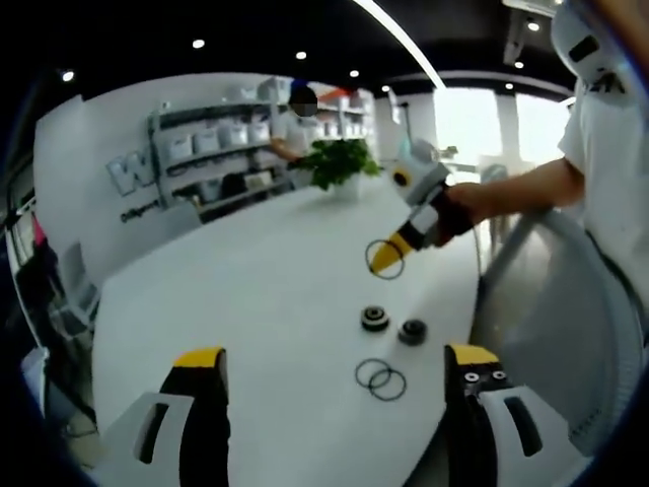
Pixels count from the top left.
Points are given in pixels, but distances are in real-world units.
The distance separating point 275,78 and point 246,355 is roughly 297.3 centimeters.
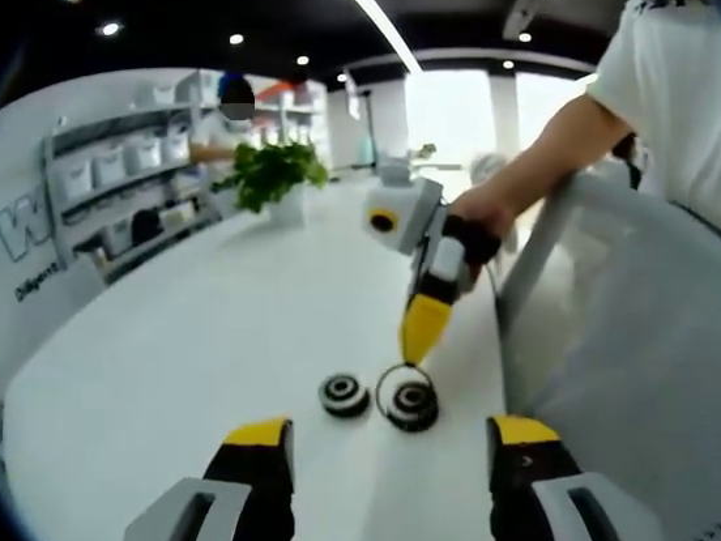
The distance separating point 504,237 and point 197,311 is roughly 49.3 centimeters.
